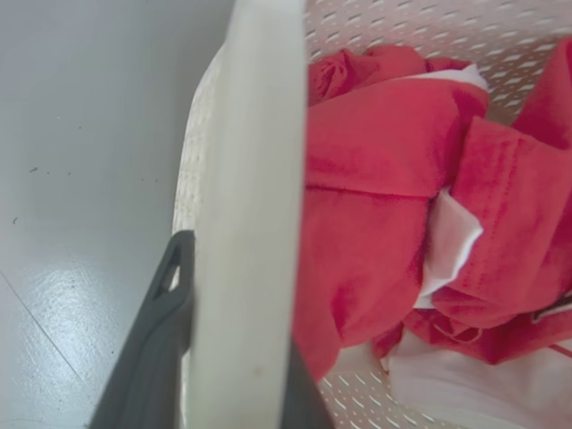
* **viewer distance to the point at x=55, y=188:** 199 mm
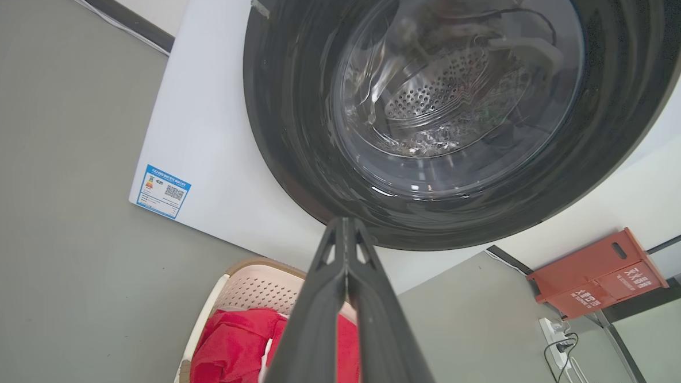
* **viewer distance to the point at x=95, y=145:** 491 mm
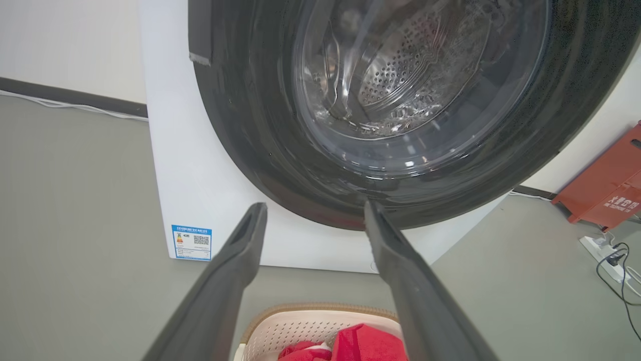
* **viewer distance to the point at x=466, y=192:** 371 mm
